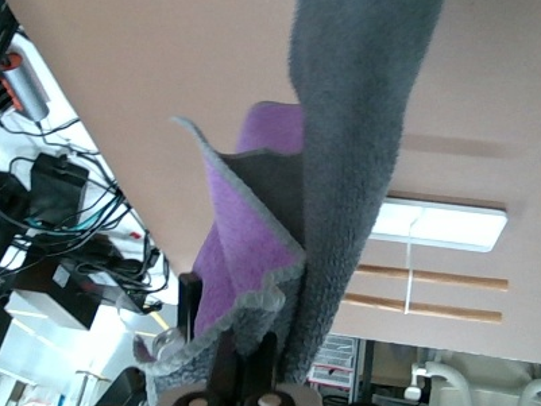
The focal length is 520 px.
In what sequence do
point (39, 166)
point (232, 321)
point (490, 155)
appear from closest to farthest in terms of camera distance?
point (232, 321)
point (490, 155)
point (39, 166)

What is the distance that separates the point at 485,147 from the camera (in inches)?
20.59

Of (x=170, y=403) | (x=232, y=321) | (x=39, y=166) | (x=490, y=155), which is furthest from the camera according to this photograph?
(x=39, y=166)

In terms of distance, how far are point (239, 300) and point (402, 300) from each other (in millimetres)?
731

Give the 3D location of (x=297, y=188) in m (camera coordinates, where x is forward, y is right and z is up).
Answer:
(0.187, 0.010, 0.005)

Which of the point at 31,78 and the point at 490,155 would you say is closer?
the point at 490,155

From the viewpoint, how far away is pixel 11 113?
0.724 metres

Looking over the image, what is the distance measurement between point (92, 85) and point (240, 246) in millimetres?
475

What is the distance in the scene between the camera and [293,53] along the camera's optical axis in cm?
17.4

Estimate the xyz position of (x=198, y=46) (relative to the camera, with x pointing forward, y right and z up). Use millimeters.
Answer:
(500, -69, 152)

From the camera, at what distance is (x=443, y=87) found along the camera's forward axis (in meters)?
0.476

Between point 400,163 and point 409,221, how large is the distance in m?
0.098

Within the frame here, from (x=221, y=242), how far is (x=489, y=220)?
1.613 ft

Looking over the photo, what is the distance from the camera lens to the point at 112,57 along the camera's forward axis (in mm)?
542

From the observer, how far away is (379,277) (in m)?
0.781

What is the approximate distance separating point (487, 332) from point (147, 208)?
0.594 meters

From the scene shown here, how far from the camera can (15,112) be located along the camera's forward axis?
0.721m

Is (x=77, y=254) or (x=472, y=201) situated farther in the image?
(x=77, y=254)

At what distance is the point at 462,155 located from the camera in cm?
54.1

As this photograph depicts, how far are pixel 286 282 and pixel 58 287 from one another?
0.978 meters

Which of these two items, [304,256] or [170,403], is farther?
[304,256]

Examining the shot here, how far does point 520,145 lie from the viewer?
0.511 m

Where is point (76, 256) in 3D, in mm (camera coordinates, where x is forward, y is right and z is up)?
(990, -362, -100)
